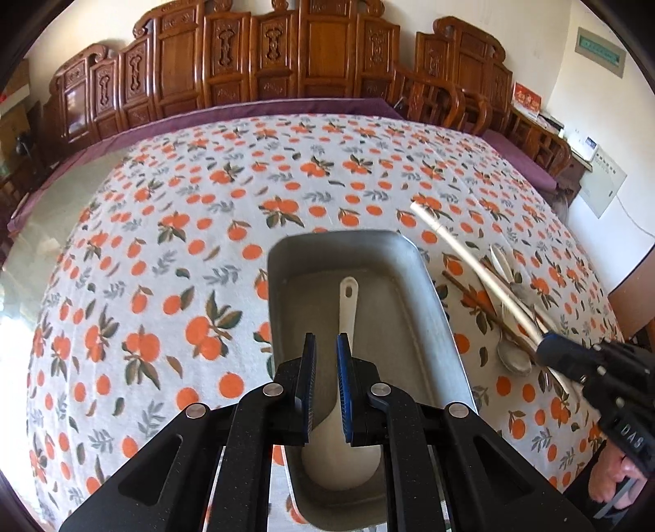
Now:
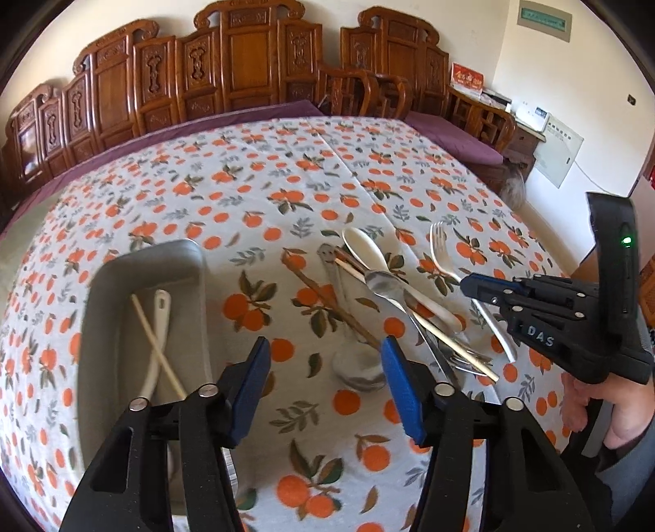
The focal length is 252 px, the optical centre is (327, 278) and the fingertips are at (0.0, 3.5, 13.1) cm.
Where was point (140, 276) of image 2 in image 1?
[316, 259]
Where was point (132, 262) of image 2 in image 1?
[314, 243]
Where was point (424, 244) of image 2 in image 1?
[531, 265]
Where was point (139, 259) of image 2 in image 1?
[322, 241]
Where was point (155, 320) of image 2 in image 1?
[339, 310]
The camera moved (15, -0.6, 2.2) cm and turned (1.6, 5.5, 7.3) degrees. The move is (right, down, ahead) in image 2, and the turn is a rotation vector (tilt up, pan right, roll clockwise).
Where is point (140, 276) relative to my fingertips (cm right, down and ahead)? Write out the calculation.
Same point in image 1: (316, 259)
Lens distortion: too large to triangulate
Depth by eye ≈ 19.6 cm
Right of the camera ≈ -18.1 cm
Down from the camera ≈ -0.2 cm
Offset = (right, down, depth) - fingertips = (-18.1, -0.2, 19.6) - (0.0, 3.5, 13.1) = (-18.1, -3.7, 6.5) cm
Between the fingers? no
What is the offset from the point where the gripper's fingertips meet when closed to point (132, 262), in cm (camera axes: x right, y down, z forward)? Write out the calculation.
Same point in image 1: (314, 243)
Lens distortion: too large to triangulate
Depth by eye ≈ 18.2 cm
Right of the camera ≈ -18.0 cm
Down from the camera ≈ -1.5 cm
Offset = (right, down, depth) - fingertips = (-18.0, -1.5, 18.2) - (0.0, 3.5, 13.1) = (-18.0, -5.0, 5.1) cm
Between the fingers? no
